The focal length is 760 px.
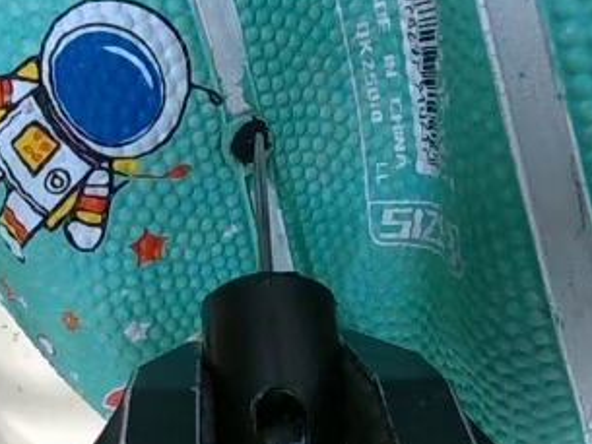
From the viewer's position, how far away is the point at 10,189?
109 millimetres

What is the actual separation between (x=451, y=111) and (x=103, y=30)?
47 mm

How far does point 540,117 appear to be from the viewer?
0.270 ft

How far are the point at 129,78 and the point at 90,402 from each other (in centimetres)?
5.6

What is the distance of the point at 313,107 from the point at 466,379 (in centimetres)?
4.3

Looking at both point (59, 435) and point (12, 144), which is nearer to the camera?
point (12, 144)

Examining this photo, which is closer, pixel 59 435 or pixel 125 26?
pixel 125 26

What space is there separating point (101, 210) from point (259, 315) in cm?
3.3

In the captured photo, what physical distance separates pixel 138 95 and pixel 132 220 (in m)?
0.018

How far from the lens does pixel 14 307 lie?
12.2cm

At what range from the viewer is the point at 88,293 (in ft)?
0.369

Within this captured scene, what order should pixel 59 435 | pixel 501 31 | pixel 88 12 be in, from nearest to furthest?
1. pixel 501 31
2. pixel 88 12
3. pixel 59 435

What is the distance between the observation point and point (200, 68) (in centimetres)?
10.7

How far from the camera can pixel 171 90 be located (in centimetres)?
10.6

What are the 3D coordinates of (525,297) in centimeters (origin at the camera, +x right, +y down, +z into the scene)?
(2.5, 0.9, 8.8)

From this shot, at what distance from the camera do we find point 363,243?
115 millimetres

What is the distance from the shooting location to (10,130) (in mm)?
107

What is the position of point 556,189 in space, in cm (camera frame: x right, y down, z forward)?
(2.7, -0.3, 8.3)

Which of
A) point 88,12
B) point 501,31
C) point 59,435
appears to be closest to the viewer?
point 501,31

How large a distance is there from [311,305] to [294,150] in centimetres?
2.8

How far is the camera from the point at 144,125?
4.20 inches

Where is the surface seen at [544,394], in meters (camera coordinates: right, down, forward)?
(0.029, 0.021, 0.093)
